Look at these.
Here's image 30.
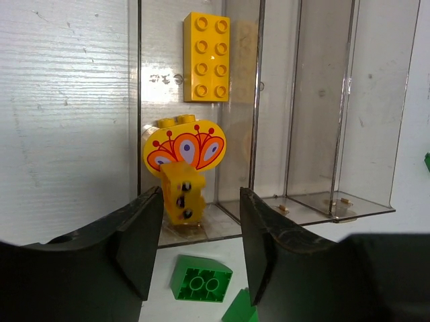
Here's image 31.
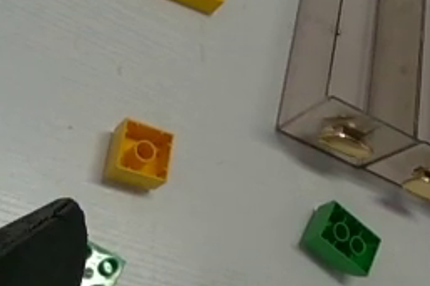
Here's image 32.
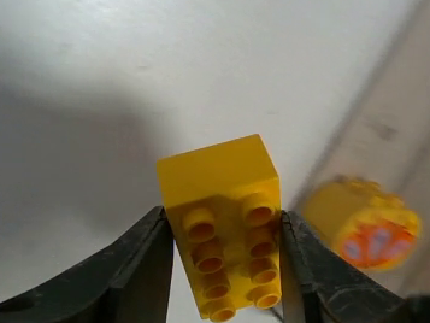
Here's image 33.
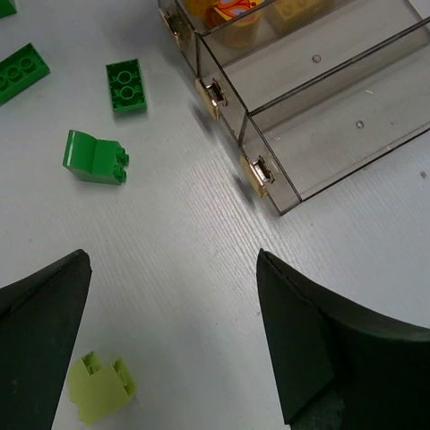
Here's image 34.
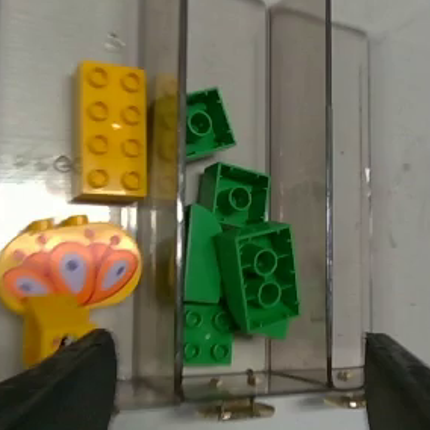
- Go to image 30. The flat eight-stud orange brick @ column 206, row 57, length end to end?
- 6.4 centimetres
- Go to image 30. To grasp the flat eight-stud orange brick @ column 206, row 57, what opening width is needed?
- 3.5 centimetres
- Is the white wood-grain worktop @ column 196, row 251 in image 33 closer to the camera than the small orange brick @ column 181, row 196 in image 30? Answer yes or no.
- No
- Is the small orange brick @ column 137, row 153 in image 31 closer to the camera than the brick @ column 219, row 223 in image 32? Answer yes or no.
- No
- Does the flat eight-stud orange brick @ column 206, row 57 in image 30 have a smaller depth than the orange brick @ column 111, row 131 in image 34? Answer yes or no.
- Yes
